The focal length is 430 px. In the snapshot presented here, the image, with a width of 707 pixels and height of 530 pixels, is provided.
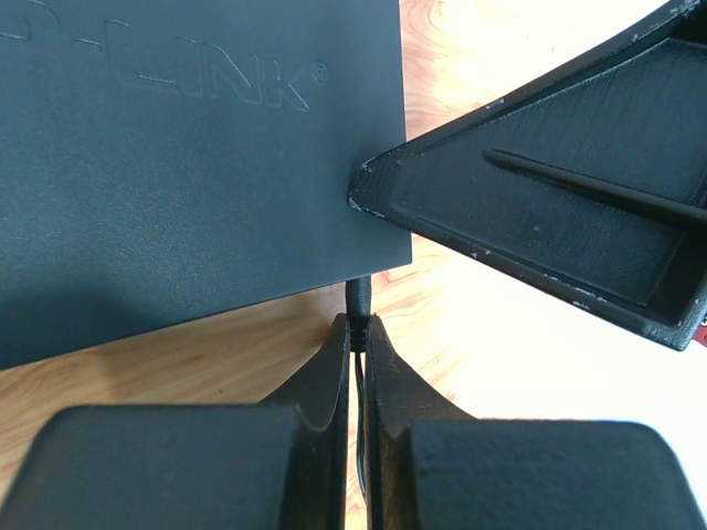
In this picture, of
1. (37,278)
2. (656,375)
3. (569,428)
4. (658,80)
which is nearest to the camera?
(569,428)

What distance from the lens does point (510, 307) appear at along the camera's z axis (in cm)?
26.9

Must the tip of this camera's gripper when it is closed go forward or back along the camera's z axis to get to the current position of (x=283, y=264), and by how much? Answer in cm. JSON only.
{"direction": "back", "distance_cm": 4.7}

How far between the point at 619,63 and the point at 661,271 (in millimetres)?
45

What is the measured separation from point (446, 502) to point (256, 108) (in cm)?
8.7

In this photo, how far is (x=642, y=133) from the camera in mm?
89

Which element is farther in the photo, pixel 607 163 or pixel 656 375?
pixel 656 375

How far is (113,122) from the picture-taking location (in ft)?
0.239

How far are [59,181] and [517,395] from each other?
0.283 meters

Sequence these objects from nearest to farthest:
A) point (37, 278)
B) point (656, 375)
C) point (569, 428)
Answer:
point (569, 428), point (37, 278), point (656, 375)

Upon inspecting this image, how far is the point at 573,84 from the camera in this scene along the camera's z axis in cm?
9.4

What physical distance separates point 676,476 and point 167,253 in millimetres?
80

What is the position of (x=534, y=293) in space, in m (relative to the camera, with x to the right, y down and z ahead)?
(0.120, 0.017, 0.299)

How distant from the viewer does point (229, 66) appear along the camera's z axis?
8.9 cm

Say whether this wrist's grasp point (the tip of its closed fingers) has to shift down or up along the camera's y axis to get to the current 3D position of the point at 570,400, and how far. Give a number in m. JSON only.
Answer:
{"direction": "down", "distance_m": 0.097}

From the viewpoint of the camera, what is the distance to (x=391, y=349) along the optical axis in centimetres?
11.0

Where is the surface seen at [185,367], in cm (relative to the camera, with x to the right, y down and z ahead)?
(-4.6, 2.6, 11.1)

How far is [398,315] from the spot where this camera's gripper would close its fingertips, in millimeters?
35

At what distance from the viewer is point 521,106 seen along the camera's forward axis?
98mm

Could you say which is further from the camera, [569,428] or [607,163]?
[607,163]

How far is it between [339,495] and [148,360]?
0.215ft

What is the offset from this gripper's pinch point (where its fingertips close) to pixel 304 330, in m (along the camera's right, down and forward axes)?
(-0.017, 0.000, -0.008)

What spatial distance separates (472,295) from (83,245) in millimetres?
191

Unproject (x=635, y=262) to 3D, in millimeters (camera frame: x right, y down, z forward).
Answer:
(56, -1, 87)

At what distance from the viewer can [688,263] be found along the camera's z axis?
0.262 ft

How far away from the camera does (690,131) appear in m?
0.086

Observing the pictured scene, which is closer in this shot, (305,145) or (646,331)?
(646,331)
